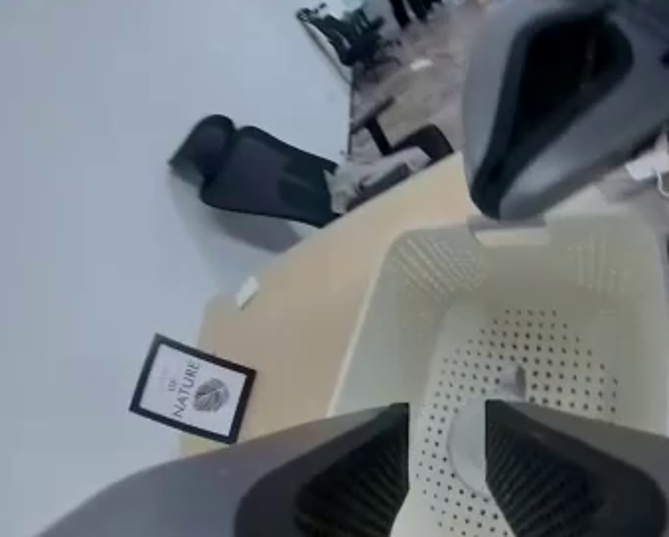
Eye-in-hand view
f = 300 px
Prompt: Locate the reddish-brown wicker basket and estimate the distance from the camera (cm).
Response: I can't spot any reddish-brown wicker basket.

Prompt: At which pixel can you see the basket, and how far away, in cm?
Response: (454, 273), 31.7 cm

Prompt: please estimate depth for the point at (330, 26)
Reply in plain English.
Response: The point at (330, 26) appears at a camera distance of 287.7 cm.

